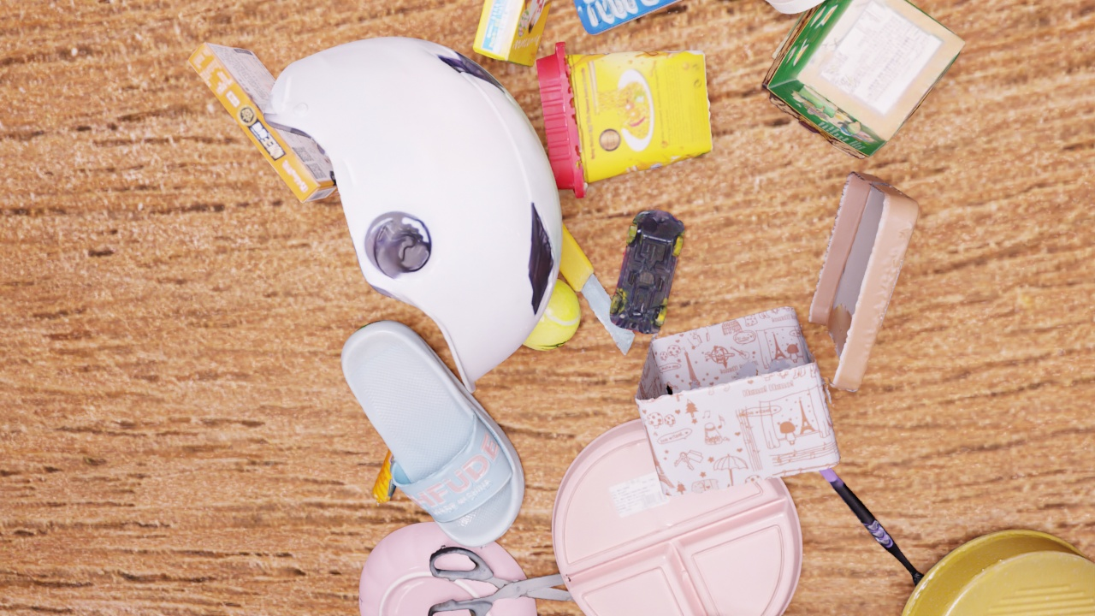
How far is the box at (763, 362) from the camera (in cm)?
59.4
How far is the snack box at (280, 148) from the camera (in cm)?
69.0
